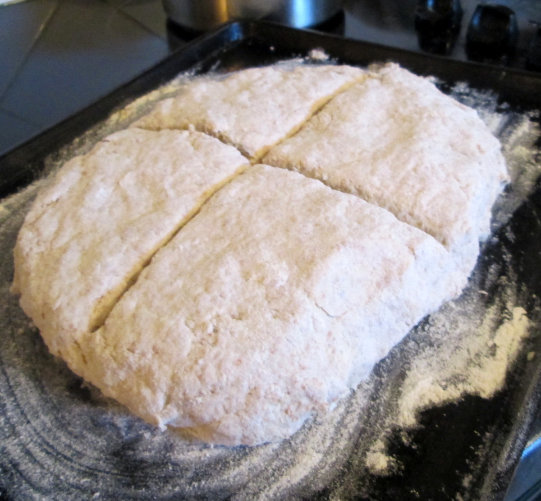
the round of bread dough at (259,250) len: 225 mm
